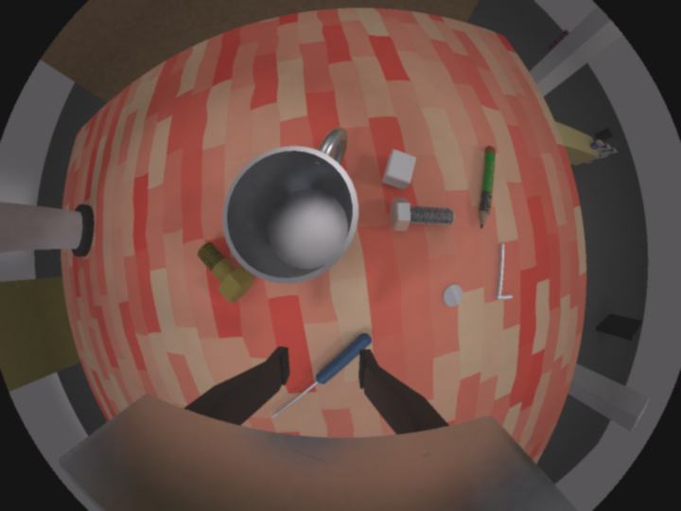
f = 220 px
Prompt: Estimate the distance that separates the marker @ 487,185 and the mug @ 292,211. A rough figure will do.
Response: 197 millimetres

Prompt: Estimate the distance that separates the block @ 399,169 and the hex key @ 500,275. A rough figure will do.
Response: 154 millimetres

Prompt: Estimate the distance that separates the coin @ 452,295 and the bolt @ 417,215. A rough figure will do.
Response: 87 millimetres

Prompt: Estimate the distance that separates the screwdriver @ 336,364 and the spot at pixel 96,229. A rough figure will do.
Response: 407 millimetres

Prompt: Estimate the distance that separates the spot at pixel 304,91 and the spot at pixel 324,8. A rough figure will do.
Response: 361 millimetres

